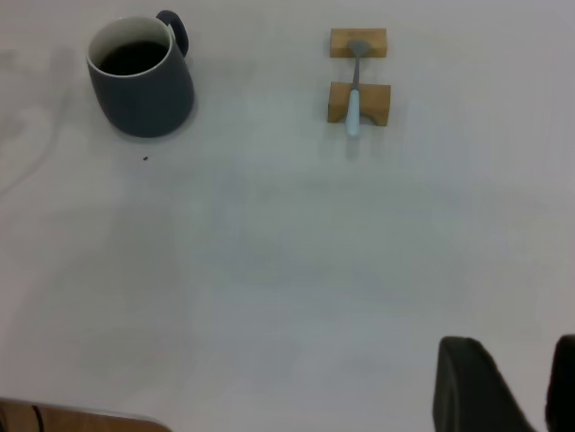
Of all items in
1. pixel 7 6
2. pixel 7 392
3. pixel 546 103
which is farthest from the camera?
pixel 7 6

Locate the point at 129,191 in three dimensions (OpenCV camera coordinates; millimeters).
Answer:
(-153, -23, 556)

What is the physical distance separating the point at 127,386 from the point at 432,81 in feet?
1.416

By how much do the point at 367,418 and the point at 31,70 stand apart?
1.650ft

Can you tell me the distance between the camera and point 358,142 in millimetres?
583

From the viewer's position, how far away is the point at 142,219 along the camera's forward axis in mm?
540

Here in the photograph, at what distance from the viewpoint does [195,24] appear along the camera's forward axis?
67.0 cm

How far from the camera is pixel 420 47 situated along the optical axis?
2.128 ft

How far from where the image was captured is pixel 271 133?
590 millimetres

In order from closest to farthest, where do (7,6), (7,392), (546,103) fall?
1. (7,392)
2. (546,103)
3. (7,6)

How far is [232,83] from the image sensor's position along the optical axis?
624 mm

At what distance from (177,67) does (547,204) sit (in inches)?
14.71

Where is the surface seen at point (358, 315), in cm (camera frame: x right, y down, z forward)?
(6.1, 8.5, 49.1)

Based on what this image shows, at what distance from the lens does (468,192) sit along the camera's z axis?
0.552m

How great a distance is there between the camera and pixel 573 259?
51.5 cm

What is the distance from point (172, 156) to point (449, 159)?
0.275 meters

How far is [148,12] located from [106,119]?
0.162 meters

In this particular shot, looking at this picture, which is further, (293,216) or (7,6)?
(7,6)

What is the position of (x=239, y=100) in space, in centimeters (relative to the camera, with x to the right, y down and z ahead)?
(-5.1, -12.3, 61.2)

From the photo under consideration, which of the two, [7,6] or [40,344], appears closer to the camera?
[40,344]

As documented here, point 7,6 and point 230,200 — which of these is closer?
point 230,200

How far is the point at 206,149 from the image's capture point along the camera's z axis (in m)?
0.580

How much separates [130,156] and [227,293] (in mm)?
182
